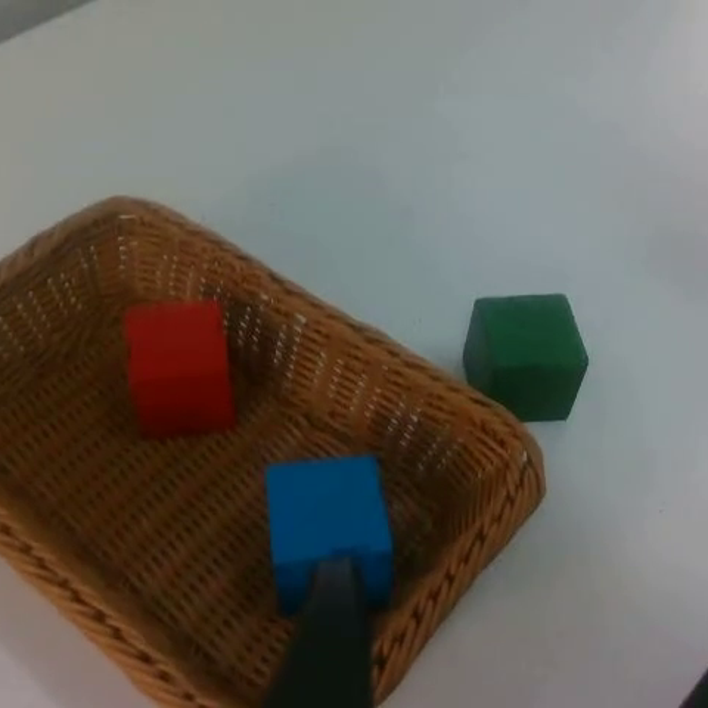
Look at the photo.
Moving the red cube at (179, 369) over to the blue cube at (326, 509) requires a horizontal shift in the frame to the right.
direction to move the blue cube at (326, 509) to reach the green cube at (524, 350), left or right: right
the on-screen vertical direction for getting the blue cube at (326, 509) to the red cube at (179, 369) is up
